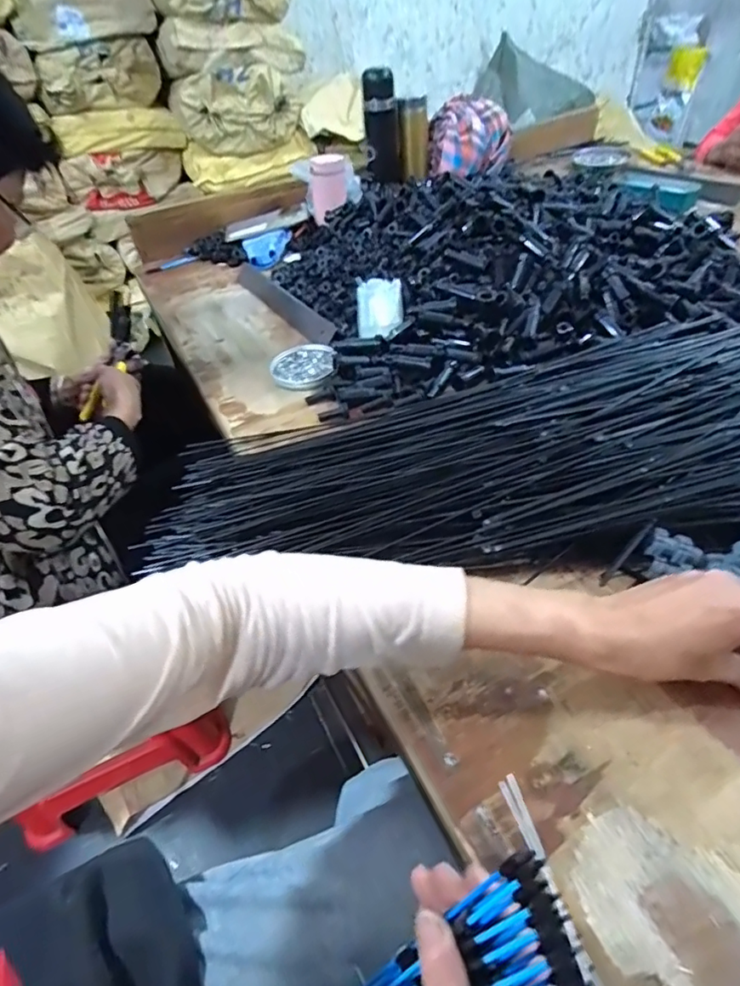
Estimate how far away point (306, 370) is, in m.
0.702
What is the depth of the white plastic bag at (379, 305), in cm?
73.7
